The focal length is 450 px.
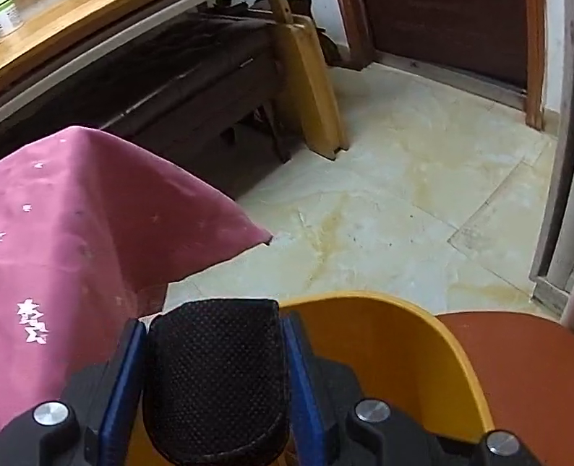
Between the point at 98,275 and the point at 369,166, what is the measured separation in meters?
1.218

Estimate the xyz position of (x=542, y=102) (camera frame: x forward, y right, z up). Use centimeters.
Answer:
(123.0, 85.0, 40.7)

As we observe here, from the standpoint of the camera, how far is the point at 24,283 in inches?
7.62

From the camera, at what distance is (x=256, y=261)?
1.202m

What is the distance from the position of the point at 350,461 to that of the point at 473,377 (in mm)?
180

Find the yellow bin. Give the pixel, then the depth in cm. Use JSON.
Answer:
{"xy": [418, 342], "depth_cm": 27.1}

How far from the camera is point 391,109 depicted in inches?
61.24

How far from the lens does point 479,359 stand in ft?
1.422

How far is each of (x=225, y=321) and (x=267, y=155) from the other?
4.738 ft

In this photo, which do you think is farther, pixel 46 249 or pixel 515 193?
pixel 515 193

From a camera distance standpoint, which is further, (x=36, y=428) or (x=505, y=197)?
(x=505, y=197)

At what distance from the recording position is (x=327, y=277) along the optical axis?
1.116 meters

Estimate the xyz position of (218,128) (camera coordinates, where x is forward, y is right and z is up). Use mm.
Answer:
(1186, -184, 288)

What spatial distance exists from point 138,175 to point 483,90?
1479 millimetres

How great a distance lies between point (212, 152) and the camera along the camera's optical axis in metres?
1.611

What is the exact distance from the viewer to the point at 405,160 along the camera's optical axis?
134.7 cm

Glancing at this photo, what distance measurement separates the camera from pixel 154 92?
1.006m

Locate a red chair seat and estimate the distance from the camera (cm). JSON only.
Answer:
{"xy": [542, 391], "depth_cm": 38.7}

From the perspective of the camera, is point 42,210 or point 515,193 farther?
point 515,193
